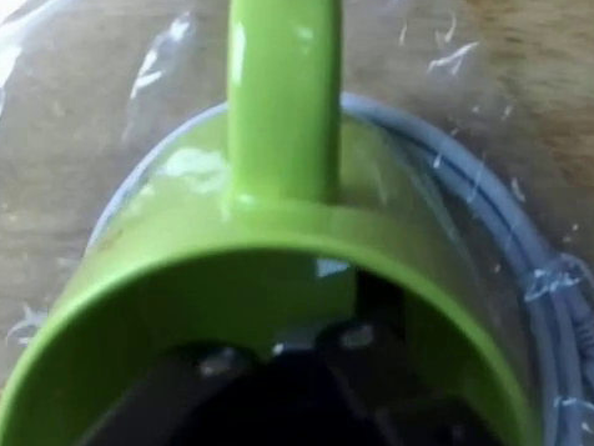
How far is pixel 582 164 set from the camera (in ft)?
0.749

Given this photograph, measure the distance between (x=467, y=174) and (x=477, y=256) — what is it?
0.021 m

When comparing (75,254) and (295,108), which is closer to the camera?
(295,108)

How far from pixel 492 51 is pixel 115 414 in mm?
151

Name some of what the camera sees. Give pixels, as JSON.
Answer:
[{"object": "clear plastic bag", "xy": [68, 65]}]

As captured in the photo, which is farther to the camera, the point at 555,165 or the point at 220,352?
the point at 555,165

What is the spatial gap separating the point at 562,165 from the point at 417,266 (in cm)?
10.4

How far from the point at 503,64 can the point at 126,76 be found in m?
0.096

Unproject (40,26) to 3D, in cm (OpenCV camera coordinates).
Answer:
(-6.5, -5.0, 23.7)

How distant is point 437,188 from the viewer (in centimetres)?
22.2

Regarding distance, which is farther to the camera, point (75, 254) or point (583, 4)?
point (75, 254)

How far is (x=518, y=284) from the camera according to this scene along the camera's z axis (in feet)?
0.738

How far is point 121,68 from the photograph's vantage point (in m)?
0.235

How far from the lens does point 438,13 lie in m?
0.224

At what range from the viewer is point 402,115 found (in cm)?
22.4

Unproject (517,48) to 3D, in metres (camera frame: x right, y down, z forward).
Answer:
(0.056, -0.044, 0.226)

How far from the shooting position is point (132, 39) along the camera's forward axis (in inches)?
9.19

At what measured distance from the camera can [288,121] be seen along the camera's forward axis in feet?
0.469
